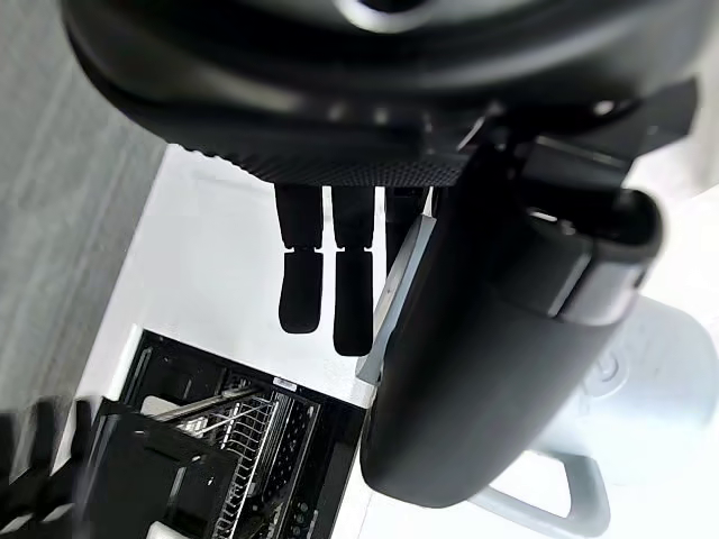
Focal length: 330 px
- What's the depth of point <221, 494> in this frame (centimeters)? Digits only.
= 45.8
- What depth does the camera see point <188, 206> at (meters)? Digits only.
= 0.883
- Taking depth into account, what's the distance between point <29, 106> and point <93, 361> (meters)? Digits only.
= 0.628
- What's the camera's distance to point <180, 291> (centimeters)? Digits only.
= 87.2
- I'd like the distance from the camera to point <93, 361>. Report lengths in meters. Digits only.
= 0.903
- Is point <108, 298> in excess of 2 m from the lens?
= Nope.
